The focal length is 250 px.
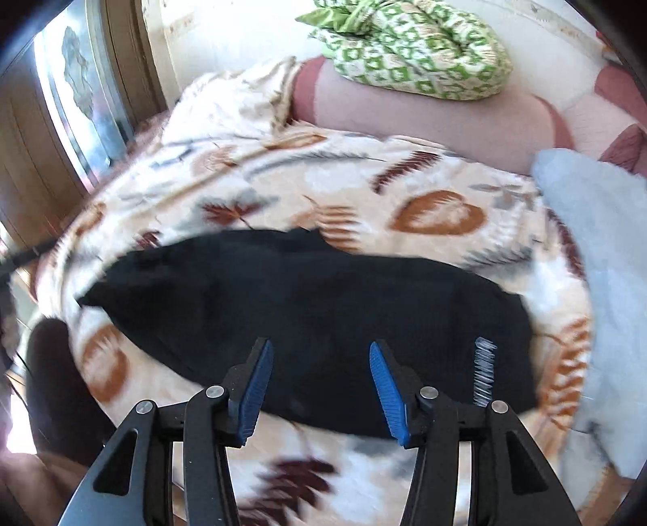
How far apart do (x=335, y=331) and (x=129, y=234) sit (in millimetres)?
397

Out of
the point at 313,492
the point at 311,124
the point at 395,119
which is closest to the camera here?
the point at 313,492

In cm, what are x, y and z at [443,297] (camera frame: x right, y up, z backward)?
(10.7, -1.6, -19.5)

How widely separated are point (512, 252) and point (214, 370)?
39.3cm

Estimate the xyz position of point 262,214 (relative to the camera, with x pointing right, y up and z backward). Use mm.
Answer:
(-84, 95, -350)

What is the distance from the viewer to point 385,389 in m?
0.086

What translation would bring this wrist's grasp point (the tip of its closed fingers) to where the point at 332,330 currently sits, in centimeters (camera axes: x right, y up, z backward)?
(0.9, -0.3, -5.9)

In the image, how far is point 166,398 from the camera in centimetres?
19.7

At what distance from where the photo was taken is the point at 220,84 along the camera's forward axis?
51.8 cm

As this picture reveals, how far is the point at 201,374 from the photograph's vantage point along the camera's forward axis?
7.76 inches

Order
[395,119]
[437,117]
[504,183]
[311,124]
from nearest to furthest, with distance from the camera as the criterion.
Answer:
[504,183], [437,117], [395,119], [311,124]

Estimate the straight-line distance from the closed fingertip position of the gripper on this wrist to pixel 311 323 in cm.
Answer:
6.6

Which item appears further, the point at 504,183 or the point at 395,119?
the point at 395,119

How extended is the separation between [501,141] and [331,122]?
1.377ft

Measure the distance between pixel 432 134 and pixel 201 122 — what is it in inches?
23.20

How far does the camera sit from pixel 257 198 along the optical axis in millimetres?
375

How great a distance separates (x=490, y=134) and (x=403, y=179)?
11.20 inches

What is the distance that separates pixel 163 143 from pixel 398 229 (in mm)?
735

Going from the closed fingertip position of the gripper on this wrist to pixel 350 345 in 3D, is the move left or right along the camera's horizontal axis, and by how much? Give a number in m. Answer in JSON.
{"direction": "right", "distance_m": 0.022}

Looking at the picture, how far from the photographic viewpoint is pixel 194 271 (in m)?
0.241

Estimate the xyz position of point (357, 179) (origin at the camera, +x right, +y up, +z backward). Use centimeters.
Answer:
(6.3, 16.6, -38.8)

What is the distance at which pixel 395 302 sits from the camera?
0.648ft

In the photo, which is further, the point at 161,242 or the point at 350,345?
the point at 161,242

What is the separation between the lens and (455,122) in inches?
16.20

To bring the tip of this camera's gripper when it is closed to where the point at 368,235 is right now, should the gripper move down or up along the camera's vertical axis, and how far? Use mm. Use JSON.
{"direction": "up", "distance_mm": 92}

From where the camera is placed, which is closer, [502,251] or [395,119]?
[502,251]

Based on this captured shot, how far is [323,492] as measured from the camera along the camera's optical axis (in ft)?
0.480
